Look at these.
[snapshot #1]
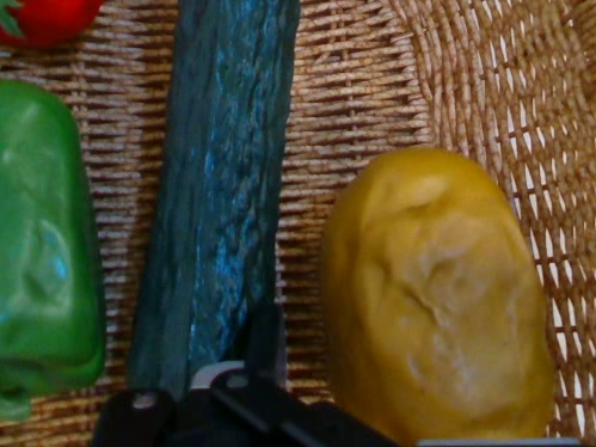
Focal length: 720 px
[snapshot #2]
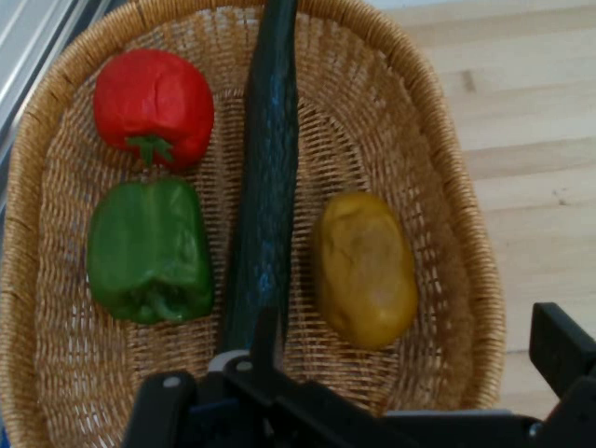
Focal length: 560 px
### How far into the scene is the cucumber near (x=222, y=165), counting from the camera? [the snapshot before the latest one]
19.2 centimetres

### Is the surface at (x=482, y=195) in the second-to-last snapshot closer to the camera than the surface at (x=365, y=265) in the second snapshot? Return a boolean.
true

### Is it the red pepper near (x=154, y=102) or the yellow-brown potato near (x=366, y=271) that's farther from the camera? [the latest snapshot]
the red pepper

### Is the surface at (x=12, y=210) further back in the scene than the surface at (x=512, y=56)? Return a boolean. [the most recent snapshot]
false

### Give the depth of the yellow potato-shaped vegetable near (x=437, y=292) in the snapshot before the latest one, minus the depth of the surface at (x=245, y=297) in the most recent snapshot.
-14.1 centimetres

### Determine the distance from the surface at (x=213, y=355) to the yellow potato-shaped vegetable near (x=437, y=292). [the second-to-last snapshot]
5.8 centimetres

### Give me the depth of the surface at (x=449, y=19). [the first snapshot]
25.6 centimetres

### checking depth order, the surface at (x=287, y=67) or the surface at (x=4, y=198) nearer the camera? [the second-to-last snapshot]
the surface at (x=4, y=198)

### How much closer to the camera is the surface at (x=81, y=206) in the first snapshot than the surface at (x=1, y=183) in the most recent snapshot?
24.4 centimetres

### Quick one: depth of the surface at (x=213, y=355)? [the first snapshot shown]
18.2 centimetres

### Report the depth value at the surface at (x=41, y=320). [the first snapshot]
17.1 centimetres

